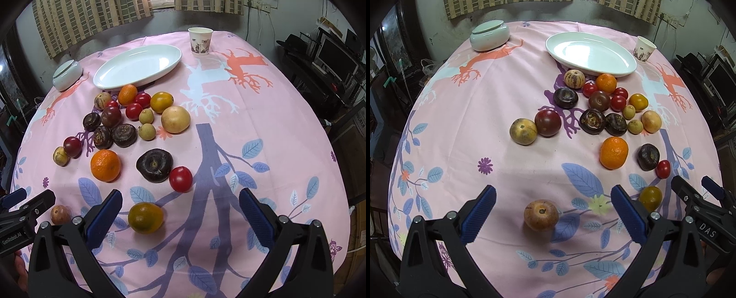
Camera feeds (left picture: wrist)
The red tomato @ [181, 178] — how wide is it in reality? (Unit: cm) A rough figure will do. Format: JSON
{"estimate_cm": 3}

what depth is the red tomato @ [181, 178] at
(Unit: cm) A rough figure will do. Format: JSON
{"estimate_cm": 17}

depth from camera for the paper cup @ [200, 41]
(Unit: cm) A rough figure will do. Format: JSON
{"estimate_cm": 30}

How do the yellow-green orange @ [146, 217] and the empty white oval plate @ [137, 65] compare, which is closer to the camera? Format: JSON
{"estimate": "yellow-green orange"}

